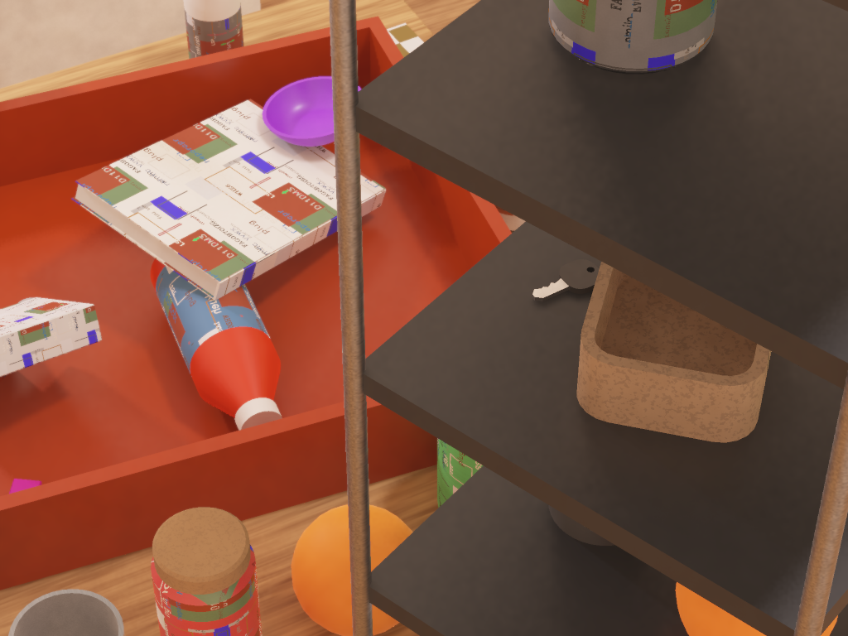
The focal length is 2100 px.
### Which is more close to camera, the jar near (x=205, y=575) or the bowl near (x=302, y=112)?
The jar

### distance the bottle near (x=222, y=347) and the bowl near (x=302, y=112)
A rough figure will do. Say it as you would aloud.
One foot

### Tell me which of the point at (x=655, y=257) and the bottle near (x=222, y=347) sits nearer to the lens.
The point at (x=655, y=257)

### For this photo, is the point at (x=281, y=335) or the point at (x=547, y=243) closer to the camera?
The point at (x=547, y=243)

